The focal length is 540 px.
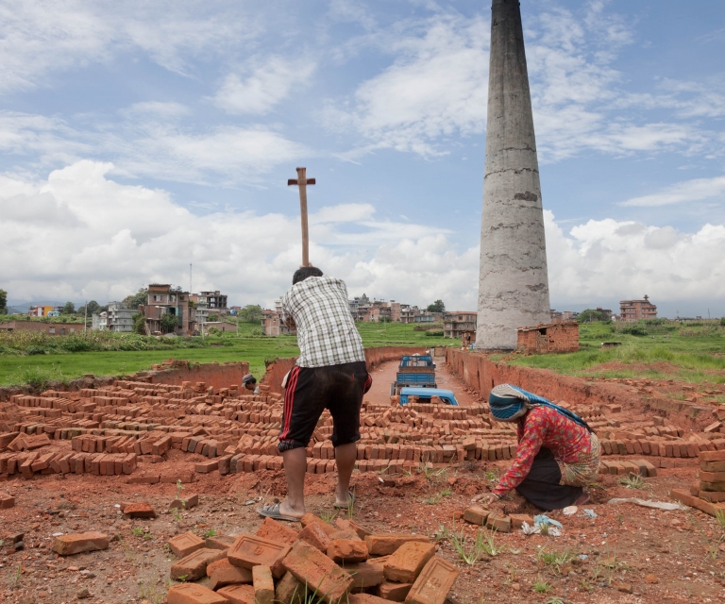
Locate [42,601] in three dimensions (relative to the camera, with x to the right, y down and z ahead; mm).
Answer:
(-1453, 1363, 2461)

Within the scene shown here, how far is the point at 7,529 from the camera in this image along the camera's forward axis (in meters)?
3.17

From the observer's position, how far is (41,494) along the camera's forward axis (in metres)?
4.11

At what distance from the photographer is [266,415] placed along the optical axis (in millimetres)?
7133

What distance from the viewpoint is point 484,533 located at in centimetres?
329

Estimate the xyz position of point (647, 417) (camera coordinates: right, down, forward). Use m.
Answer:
(3.96, 1.61, 7.52)

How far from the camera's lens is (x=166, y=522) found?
139 inches

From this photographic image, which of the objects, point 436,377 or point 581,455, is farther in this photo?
point 436,377

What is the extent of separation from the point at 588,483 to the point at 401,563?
229 cm

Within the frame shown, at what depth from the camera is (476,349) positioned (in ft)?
71.6

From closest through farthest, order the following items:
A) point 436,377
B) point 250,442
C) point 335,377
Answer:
point 335,377
point 250,442
point 436,377

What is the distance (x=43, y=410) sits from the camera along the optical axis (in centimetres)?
727

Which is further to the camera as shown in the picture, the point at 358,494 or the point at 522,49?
the point at 522,49

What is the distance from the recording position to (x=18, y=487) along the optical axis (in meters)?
4.30

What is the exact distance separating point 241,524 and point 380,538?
4.21 ft

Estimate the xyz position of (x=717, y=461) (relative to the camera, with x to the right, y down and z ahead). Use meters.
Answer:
(2.45, 1.10, 3.74)

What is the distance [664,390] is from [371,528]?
7322 millimetres

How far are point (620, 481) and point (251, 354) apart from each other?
1061 inches

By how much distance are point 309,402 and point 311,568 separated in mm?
1268

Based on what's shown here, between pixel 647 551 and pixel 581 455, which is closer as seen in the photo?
pixel 647 551

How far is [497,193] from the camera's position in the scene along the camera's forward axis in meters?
19.8

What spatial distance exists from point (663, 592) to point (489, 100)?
20148 millimetres

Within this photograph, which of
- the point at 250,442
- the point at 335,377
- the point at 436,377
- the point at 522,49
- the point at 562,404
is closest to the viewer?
the point at 335,377
